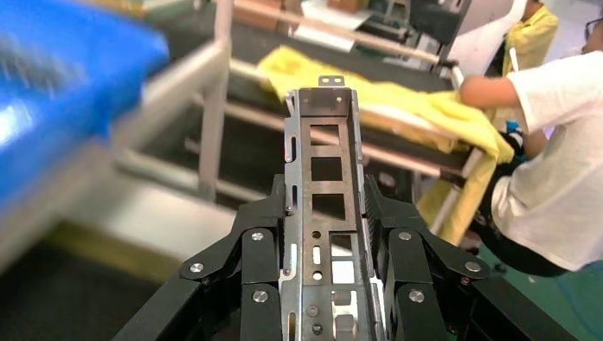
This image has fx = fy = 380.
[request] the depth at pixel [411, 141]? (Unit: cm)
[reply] 105.4
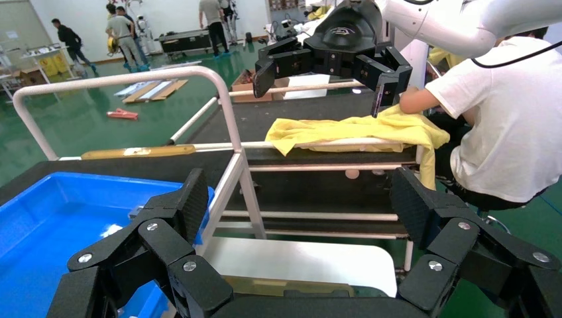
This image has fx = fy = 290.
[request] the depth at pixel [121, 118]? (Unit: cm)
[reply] 444.2
